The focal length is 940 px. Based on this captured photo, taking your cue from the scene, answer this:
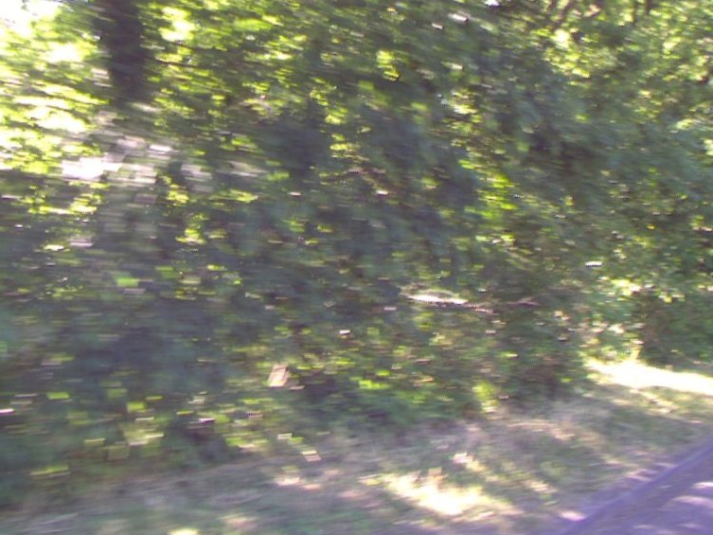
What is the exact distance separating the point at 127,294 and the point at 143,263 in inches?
7.9

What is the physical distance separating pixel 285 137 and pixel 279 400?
84.1 inches

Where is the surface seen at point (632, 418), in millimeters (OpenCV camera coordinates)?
(2436, 1332, 9440)

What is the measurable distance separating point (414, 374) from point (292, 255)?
213 cm

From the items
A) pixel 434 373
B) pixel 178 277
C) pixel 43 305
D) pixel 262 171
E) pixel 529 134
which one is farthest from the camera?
pixel 434 373

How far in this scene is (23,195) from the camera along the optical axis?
5410 mm

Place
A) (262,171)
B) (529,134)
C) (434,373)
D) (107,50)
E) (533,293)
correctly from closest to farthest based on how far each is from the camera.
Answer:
(262,171) < (107,50) < (529,134) < (434,373) < (533,293)

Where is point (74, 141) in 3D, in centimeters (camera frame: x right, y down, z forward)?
(-152, -67, 494)

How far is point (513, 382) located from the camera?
30.1ft

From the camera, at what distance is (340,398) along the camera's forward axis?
720 cm

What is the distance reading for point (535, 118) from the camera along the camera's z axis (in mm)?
8462

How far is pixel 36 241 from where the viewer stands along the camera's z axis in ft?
16.4

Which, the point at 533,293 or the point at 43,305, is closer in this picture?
the point at 43,305

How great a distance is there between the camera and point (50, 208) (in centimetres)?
528

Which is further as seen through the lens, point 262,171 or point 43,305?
point 262,171

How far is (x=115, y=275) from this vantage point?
435 centimetres

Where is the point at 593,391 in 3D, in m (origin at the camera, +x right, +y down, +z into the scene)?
(2.31, 1.21, 10.35)

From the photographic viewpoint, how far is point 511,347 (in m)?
8.79

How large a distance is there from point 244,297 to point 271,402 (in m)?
1.23

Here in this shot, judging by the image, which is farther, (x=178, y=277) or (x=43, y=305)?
(x=178, y=277)

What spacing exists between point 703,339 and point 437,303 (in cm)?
797

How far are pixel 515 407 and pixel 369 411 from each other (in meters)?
2.30

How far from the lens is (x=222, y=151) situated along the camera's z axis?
21.0 feet
